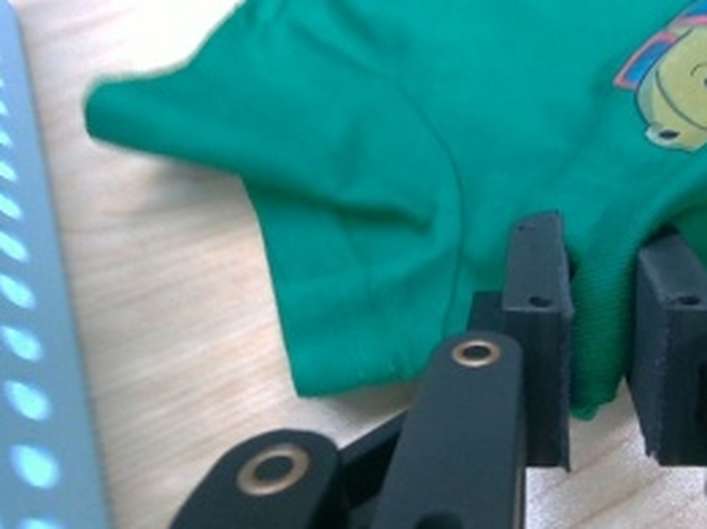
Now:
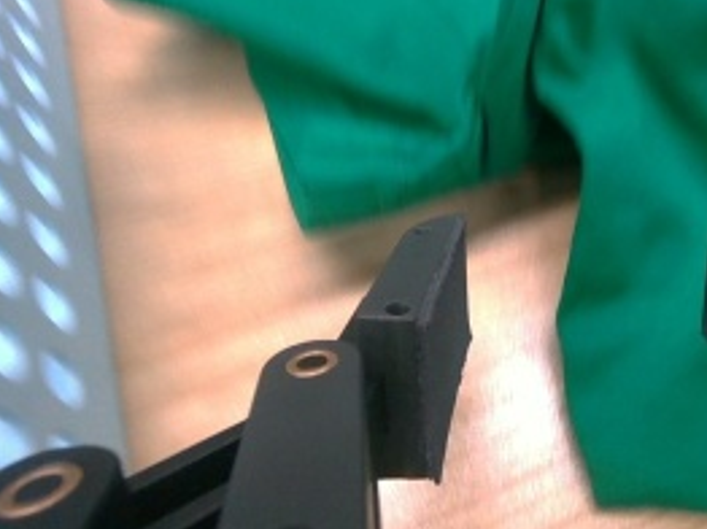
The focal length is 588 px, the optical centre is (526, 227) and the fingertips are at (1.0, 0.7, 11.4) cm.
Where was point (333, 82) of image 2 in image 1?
[325, 197]
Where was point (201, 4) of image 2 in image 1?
[177, 133]
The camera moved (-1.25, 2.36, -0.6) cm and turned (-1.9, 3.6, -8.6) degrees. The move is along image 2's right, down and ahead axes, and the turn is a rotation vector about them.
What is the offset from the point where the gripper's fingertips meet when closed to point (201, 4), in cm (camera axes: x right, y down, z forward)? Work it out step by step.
Match in image 1: (177, 133)
Lens distortion: small
With the camera's turn undone = (177, 133) rotated by (1.9, -3.6, 8.6) degrees = (143, 52)
Parallax in x = 143 - 201 = -58 px
Pixels from centre = 143 - 526 = -383 px
Depth = (focal length * move right - pixels from centre * move ahead) / parallax = (588 * (-1.25) - (-383) * (-0.6)) / (-58) = (-735 - 229.8) / (-58) = -964.8 / (-58) = 16.6 cm
Right of the camera ≈ -9.3 cm
Down from the camera ≈ -6.4 cm
From the fingertips = (right, down, depth) - fingertips = (-9.3, -6.4, 16.6) - (1.0, 0.7, 11.4) = (-10.3, -7.1, 5.2) cm
If I closed now, would that point be between the fingertips? no
